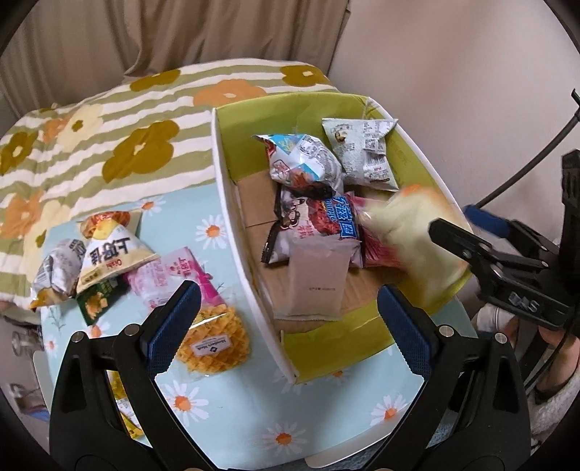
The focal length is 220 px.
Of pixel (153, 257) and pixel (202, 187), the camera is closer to pixel (153, 257).
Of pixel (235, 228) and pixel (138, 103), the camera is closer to pixel (235, 228).
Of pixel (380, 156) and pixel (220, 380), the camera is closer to pixel (220, 380).
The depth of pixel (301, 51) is 106.1cm.
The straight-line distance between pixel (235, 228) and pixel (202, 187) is 19.8cm.
